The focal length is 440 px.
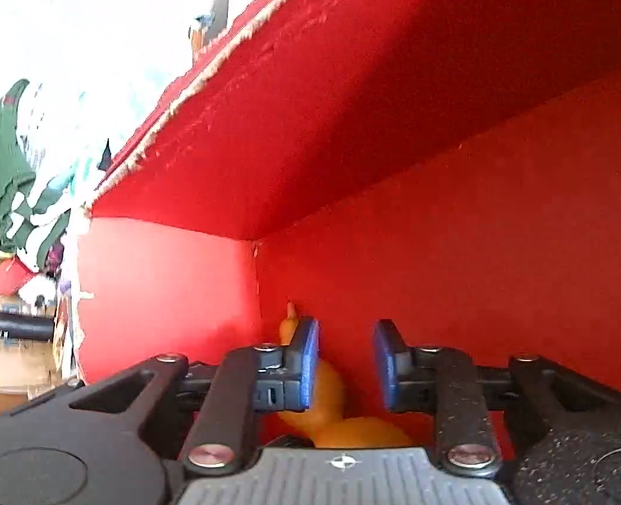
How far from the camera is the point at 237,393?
0.081 meters

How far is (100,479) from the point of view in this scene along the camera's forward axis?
0.053 metres

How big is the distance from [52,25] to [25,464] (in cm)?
80.1

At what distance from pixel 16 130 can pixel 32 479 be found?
71.2cm

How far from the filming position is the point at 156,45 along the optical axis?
69.7 centimetres

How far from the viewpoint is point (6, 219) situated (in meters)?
0.638

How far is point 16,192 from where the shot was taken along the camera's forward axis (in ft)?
1.958

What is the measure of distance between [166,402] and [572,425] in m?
0.075

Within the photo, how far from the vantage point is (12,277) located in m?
0.803

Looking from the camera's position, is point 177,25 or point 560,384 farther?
point 177,25

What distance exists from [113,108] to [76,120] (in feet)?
0.236

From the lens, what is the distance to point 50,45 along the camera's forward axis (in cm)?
64.2

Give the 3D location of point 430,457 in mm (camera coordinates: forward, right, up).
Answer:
(60, 17, -31)

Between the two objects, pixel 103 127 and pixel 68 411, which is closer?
pixel 68 411

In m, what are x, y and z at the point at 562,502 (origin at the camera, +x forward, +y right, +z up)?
(0.046, 0.033, -0.035)

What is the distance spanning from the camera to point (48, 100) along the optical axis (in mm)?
627

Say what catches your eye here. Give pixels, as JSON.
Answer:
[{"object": "gourd", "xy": [325, 399]}]
